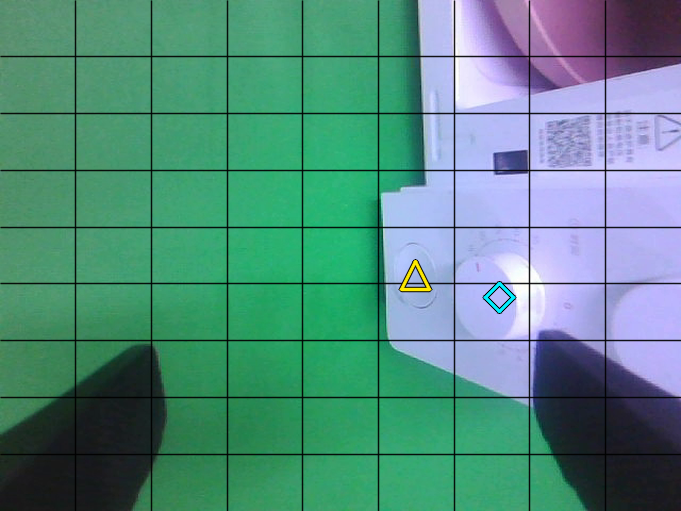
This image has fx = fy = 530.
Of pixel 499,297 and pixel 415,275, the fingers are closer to pixel 499,297.
